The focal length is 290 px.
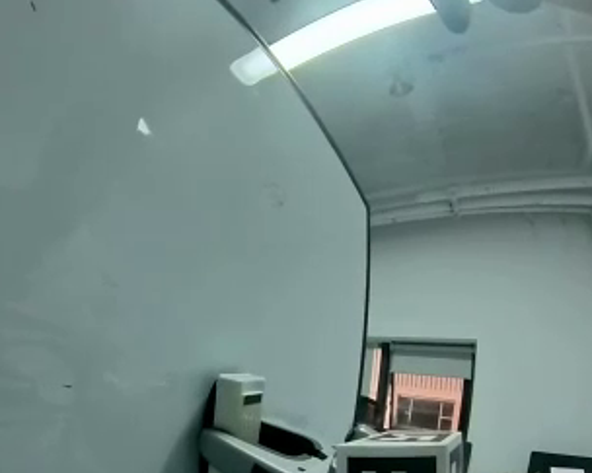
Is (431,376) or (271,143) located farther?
(431,376)

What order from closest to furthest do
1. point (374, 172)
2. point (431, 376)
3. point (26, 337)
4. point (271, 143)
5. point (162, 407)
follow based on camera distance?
point (26, 337) → point (162, 407) → point (271, 143) → point (431, 376) → point (374, 172)

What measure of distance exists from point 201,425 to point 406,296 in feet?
9.05

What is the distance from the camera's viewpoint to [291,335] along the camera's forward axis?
383 mm

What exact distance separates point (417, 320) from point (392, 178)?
53.48 inches

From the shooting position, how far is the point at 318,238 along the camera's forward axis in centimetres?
52.0

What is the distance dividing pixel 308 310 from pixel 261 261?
13.9 centimetres

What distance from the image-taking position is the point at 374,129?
2733 mm

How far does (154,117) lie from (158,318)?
0.580ft

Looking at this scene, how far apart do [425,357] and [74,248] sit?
2.86 metres

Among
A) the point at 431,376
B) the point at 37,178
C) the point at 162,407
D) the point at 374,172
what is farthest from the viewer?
the point at 374,172

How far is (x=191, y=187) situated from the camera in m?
0.27

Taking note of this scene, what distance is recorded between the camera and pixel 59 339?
0.13 metres

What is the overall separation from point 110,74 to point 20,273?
181 mm

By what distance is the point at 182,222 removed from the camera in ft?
0.81

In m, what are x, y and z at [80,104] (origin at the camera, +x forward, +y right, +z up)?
(0.182, -0.145, 0.109)

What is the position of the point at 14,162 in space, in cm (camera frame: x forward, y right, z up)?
(13.1, -15.9, 6.0)

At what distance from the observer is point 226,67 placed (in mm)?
375

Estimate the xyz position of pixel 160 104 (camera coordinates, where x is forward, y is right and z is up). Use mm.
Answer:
(256, -113, 128)

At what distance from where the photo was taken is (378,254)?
3015mm

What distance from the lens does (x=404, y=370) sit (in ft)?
8.31

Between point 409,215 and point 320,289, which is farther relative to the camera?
point 409,215

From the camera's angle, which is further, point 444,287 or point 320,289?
point 444,287
